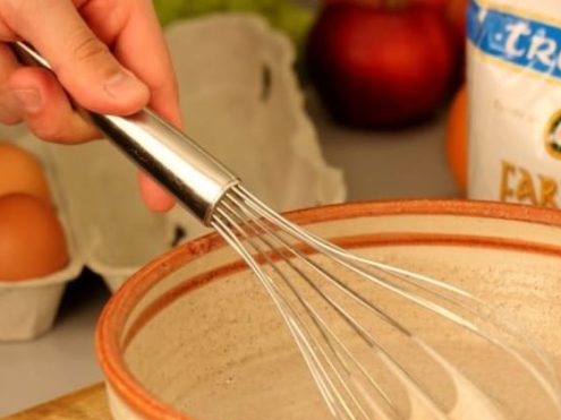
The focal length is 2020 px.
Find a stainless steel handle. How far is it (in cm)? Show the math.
Location: (159, 152)
Edge pixels: (11, 45), (220, 197)
Apparent size = √((220 − 11)² + (197 − 45)²) = 258 px
Real size ≈ 8.6 cm
Depth = focal length × real size / apparent size = 2020 × 8.6 / 258 = 67.3 cm
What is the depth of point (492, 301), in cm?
74.8
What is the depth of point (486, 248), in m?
0.738
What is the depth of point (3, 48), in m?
0.762
